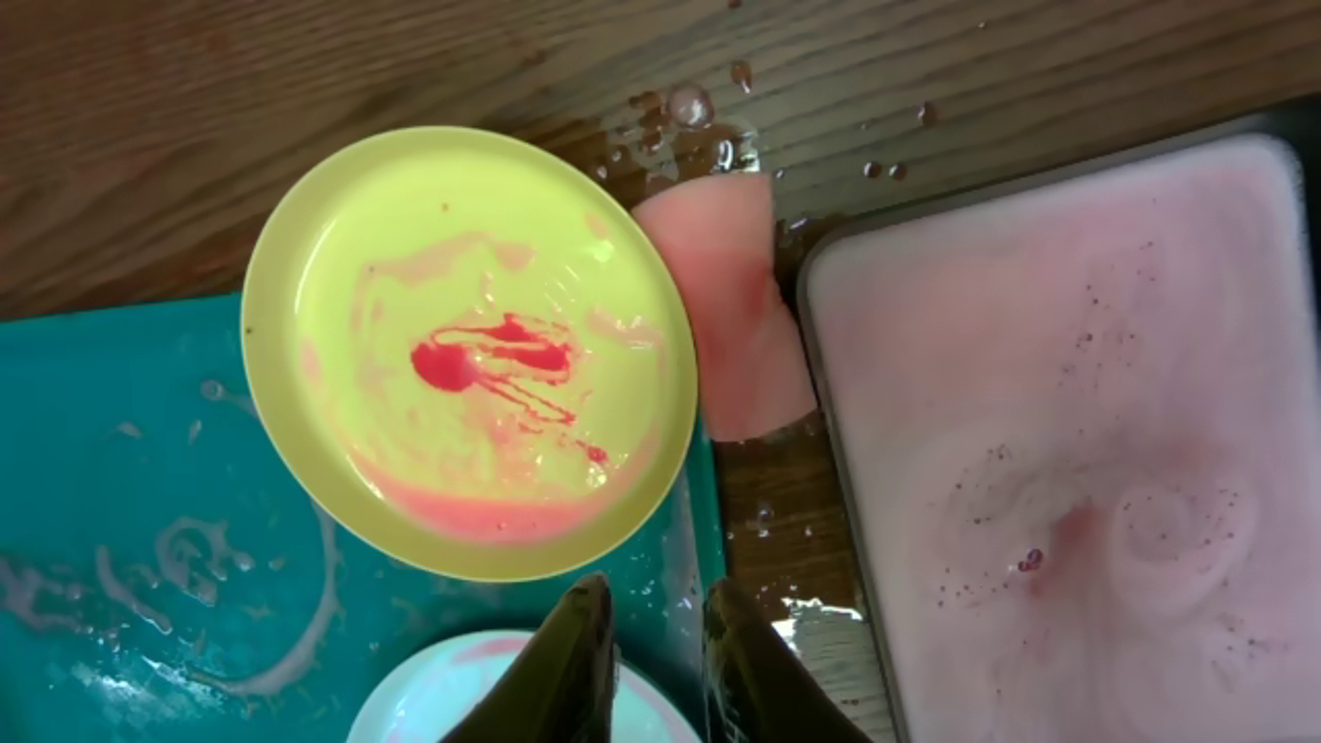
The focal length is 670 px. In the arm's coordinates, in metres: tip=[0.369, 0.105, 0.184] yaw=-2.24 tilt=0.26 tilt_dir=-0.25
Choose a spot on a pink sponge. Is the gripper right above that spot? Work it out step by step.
Pink sponge: at (721, 310)
Going straight down, the gripper lands at: (704, 380)
Offset right in the image ≈ 0.005 m
Offset up in the image ≈ 0.027 m
Image right, in the arm's axes = (cos(yaw), sin(yaw)) = (cos(-2.24), sin(-2.24)) = (-0.620, -0.784)
Image up, in the arm's axes = (-sin(yaw), cos(yaw)) = (0.784, -0.620)
Move = offset right × image right + offset up × image up = 0.005 × (-0.620, -0.784) + 0.027 × (0.784, -0.620) = (0.018, -0.021) m
Goal = tip + move = (0.369, 0.105) + (0.018, -0.021) = (0.387, 0.084) m
Length of the move = √(0.018² + (-0.021)²) = 0.028 m
Lined up (within 0.02 m)? 0.028 ≥ 0.02, so no
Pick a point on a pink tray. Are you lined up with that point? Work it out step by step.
Pink tray: at (1074, 413)
Going straight down, the gripper lands at: (704, 380)
Offset right in the image ≈ 0.142 m
Offset up in the image ≈ -0.014 m
Image right, in the arm's axes = (cos(yaw), sin(yaw)) = (cos(-2.24), sin(-2.24)) = (-0.620, -0.784)
Image up, in the arm's axes = (-sin(yaw), cos(yaw)) = (0.784, -0.620)
Move = offset right × image right + offset up × image up = 0.142 × (-0.620, -0.784) + (-0.014) × (0.784, -0.620) = (-0.099, -0.103) m
Goal = tip + move = (0.369, 0.105) + (-0.099, -0.103) = (0.270, 0.002) m
Length of the move = √((-0.099)² + (-0.103)²) = 0.143 m
Lined up (within 0.02 m)? 0.143 ≥ 0.02, so no
